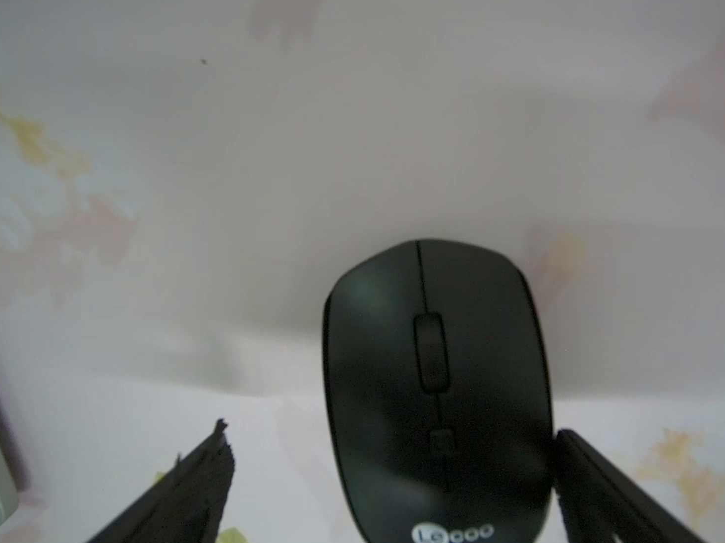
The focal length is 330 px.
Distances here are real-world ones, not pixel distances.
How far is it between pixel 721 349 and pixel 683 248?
3.4 centimetres

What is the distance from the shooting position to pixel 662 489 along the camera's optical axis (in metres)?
0.106

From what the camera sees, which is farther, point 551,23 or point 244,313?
point 244,313

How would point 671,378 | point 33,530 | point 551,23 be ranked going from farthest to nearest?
point 33,530 → point 671,378 → point 551,23

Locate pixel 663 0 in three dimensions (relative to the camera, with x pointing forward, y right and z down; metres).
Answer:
(0.064, 0.065, -0.055)

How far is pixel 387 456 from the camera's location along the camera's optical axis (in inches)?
3.13

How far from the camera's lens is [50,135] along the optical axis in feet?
0.286

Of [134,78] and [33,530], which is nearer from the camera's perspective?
[134,78]

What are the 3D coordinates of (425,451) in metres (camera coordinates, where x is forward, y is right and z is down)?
(0.078, 0.015, 0.039)

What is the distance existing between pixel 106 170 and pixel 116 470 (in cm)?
9.5

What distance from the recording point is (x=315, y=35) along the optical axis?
2.90 inches

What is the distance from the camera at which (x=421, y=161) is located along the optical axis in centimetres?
8.0

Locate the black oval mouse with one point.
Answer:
(437, 382)

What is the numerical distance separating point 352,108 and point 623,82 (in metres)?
0.062

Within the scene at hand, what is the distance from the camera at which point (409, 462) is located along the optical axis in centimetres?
7.9

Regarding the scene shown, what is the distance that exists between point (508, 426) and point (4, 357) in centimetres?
14.5

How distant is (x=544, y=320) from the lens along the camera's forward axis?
0.297 ft

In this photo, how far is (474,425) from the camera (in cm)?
7.6
